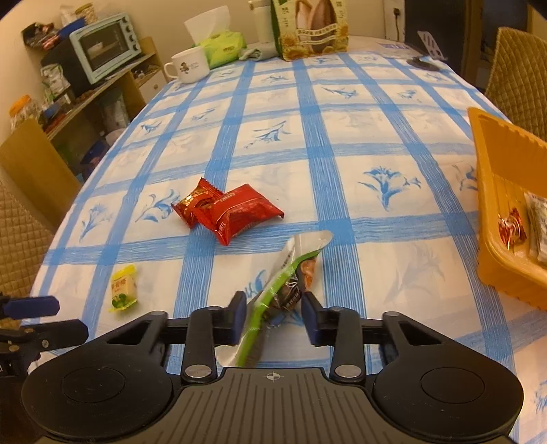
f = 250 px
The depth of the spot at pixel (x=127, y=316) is 0.194 m.
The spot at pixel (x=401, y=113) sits 0.308 m from the camera.
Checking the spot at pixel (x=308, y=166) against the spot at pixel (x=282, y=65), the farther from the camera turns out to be the spot at pixel (x=282, y=65).
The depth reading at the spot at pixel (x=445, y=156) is 0.243 m.
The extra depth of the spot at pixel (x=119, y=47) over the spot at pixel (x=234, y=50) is 0.289 m.
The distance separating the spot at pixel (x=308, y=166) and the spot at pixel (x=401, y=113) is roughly 0.188 m.
